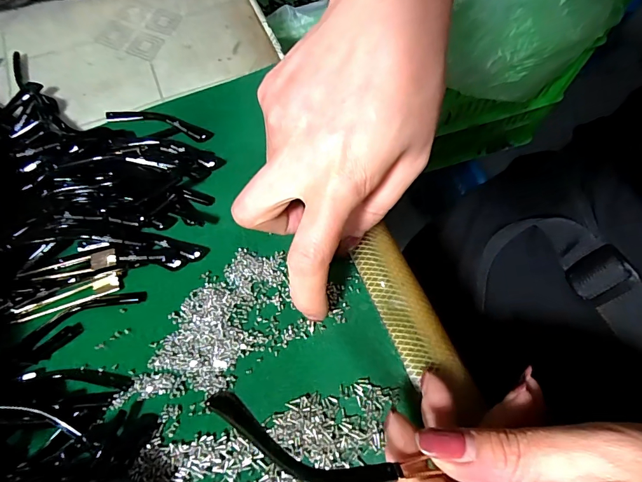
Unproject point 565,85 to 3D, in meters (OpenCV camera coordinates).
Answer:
(0.422, -0.268, 0.674)

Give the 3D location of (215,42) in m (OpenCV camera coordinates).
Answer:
(-0.082, -0.153, 0.301)

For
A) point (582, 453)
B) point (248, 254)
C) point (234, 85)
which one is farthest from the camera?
point (234, 85)

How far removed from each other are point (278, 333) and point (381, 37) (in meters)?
0.149

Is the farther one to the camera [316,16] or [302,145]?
[316,16]

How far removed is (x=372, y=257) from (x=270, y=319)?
0.067 meters

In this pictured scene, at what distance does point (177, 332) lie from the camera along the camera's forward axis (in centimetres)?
20.9

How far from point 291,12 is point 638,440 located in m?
0.424

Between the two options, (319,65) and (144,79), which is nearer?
(319,65)

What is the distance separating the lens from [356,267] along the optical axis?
0.733 feet

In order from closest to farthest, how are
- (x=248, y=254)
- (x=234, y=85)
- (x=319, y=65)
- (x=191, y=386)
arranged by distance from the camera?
(x=319, y=65) < (x=191, y=386) < (x=248, y=254) < (x=234, y=85)

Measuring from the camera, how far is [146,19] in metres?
0.316

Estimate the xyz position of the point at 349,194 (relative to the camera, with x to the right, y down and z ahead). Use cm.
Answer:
(1.2, -2.1, 17.2)

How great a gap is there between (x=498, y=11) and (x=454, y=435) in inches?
17.59

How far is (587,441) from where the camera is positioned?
0.135 m

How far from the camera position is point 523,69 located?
48.7 centimetres

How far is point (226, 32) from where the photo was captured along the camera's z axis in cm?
30.5

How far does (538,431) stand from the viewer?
0.144 meters

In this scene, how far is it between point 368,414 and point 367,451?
16 millimetres

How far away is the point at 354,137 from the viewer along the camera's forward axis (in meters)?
0.168

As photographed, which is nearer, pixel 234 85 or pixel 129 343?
pixel 129 343

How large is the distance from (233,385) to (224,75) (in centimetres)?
21.6

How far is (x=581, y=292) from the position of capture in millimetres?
270
